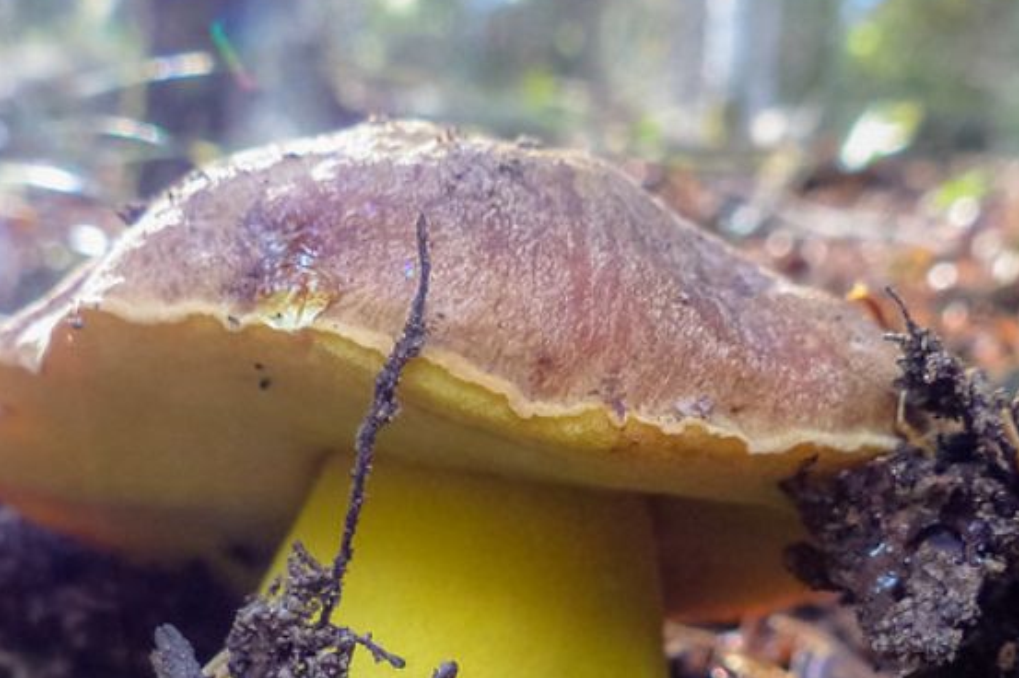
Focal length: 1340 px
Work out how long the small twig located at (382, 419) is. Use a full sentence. The overall length of the small twig located at (382, 419) works out to 3.4 cm.
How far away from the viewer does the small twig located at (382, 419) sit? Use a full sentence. The small twig located at (382, 419) appears at a camera distance of 10.7 cm.
